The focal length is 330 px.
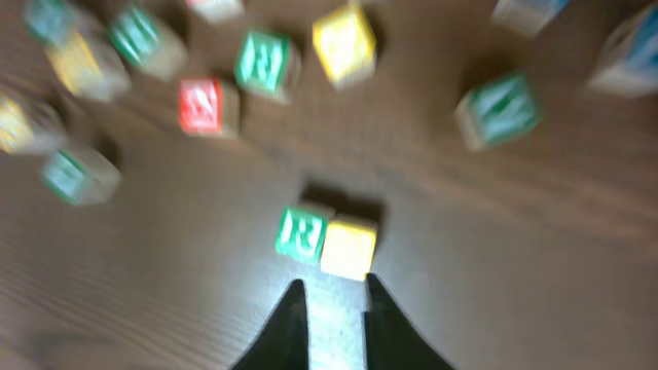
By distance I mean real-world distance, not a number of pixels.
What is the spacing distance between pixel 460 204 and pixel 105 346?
1.017ft

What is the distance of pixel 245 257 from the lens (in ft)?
0.825

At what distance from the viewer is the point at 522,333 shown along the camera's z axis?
0.216 meters

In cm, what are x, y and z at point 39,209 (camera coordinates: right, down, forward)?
(-24.8, 2.2, 28.7)

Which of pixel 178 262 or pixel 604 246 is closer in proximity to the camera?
pixel 604 246

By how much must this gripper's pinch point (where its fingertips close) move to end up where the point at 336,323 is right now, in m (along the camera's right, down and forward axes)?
(0.008, 0.066, 0.146)

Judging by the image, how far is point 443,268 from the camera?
22.4cm

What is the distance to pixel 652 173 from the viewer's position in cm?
19.7

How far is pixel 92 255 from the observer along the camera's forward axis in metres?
0.279

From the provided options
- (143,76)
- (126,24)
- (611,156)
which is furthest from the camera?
(143,76)

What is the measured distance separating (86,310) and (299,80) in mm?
265

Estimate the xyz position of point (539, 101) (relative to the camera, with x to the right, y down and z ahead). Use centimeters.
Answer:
(13.3, -5.1, 20.7)

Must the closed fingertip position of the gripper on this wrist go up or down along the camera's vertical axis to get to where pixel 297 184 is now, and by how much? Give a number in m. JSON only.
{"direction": "up", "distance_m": 0.034}

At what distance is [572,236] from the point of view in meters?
0.207

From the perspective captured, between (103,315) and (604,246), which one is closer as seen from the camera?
(604,246)

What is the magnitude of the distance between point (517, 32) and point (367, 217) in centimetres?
15.1

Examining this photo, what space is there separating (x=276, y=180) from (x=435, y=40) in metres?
0.143

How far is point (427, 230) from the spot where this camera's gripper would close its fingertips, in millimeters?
147

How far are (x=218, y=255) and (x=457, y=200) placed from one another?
17.8 centimetres

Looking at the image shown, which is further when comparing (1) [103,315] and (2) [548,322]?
(1) [103,315]

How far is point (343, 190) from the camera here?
0.767 feet

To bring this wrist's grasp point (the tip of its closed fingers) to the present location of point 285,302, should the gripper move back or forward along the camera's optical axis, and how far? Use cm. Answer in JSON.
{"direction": "back", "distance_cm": 1.7}

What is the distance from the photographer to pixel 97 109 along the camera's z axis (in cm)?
27.0

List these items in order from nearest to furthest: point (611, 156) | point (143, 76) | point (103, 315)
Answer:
point (611, 156)
point (143, 76)
point (103, 315)

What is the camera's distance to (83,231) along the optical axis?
27.9 centimetres

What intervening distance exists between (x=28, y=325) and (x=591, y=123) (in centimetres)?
46.9

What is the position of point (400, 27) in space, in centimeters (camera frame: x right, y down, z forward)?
(4.9, -10.4, 22.0)
